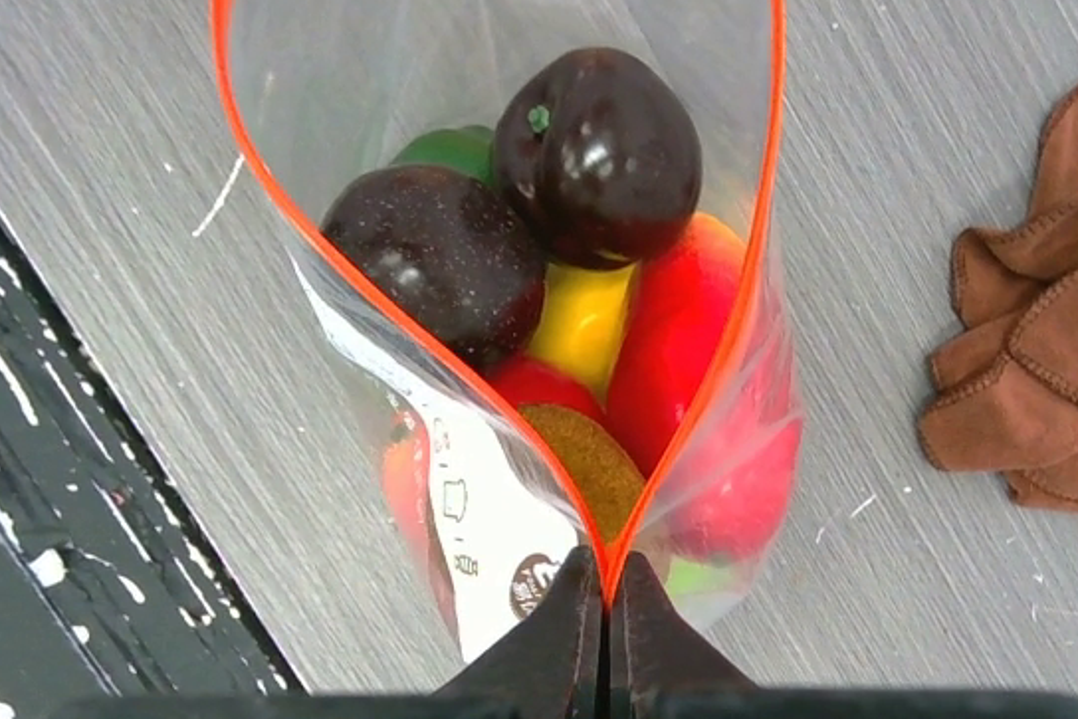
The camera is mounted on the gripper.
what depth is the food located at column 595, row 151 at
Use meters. approximately 0.216 meters
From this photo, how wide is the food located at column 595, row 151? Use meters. approximately 0.057 meters
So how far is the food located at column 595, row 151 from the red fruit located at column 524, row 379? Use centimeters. approximately 6.7 centimeters
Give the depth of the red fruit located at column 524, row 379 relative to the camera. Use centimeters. approximately 23.0 centimeters
